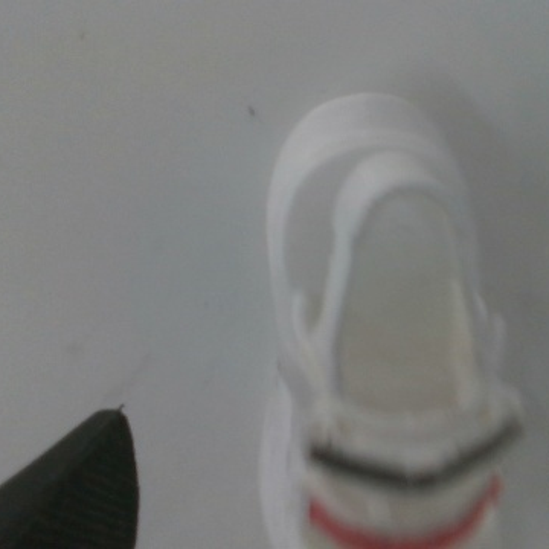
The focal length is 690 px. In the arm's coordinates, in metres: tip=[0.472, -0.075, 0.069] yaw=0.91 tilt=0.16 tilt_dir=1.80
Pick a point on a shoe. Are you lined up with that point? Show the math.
Shoe: at (389, 305)
Where the gripper would land: (323, 336)
Offset right in the picture ~ 0.016 m
Offset up in the picture ~ 0.007 m
Picture right, in the arm's axes = (cos(yaw), sin(yaw)) = (cos(0.91), sin(0.91)) = (0.614, 0.790)
Picture up, in the arm's axes = (-sin(yaw), cos(yaw)) = (-0.790, 0.614)
Move = offset right * picture right + offset up * picture up = 0.016 * (0.614, 0.790) + 0.007 * (-0.790, 0.614) = (0.004, 0.017) m
Goal = tip + move = (0.472, -0.075) + (0.004, 0.017) = (0.476, -0.058) m
Distance to move = sqrt(0.004**2 + 0.017**2) = 0.017 m
Lined up (within 0.02 m)? 0.017 < 0.02, so yes
